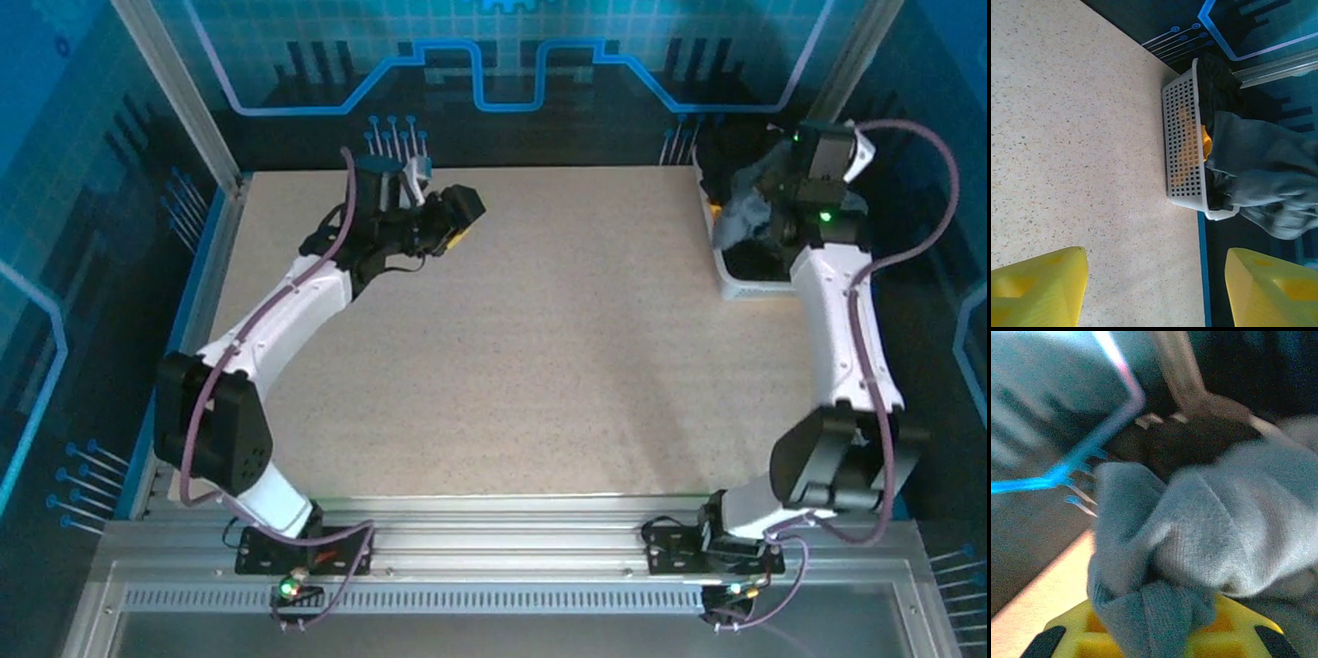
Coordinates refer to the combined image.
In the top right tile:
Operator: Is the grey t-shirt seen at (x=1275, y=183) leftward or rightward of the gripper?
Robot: right
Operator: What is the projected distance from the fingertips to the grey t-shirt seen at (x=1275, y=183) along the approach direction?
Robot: about 328 mm
